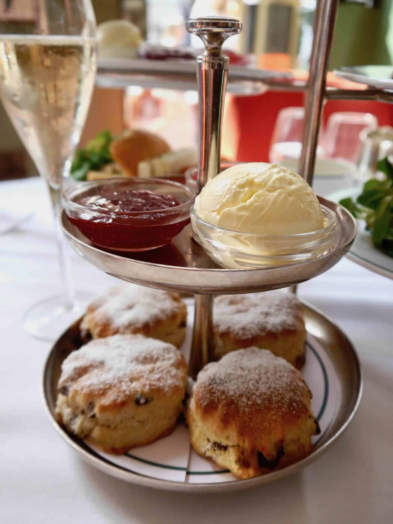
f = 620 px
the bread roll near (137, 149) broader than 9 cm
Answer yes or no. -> no
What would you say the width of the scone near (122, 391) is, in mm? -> ~57 mm
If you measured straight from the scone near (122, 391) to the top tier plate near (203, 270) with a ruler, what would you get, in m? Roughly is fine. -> ~0.10 m
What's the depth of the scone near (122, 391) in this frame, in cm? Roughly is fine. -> ~31 cm
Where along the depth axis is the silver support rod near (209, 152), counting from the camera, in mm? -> ~295 mm
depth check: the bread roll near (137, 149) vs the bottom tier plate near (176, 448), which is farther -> the bread roll
